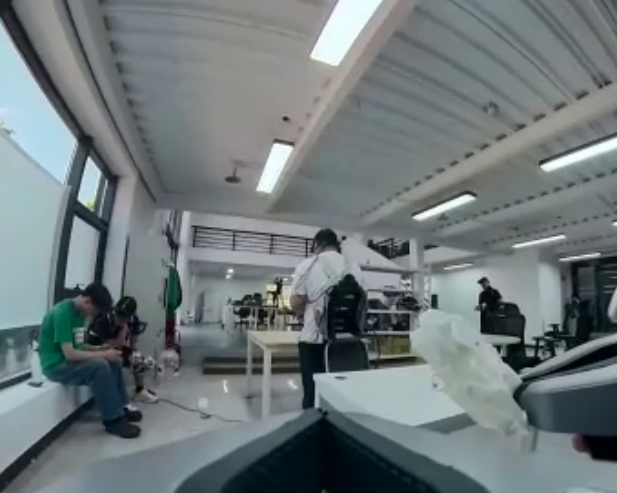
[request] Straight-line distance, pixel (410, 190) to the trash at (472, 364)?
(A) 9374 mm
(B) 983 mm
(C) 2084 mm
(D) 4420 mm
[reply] D
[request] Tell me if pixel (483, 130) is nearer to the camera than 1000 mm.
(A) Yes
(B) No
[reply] B
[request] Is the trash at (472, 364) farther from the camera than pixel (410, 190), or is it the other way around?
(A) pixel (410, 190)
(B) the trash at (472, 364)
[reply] A
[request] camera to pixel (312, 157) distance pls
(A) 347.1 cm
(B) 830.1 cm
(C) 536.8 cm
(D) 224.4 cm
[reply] A
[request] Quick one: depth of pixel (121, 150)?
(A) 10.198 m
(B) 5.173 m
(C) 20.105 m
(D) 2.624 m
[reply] D
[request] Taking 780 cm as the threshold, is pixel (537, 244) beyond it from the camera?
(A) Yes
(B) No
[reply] B
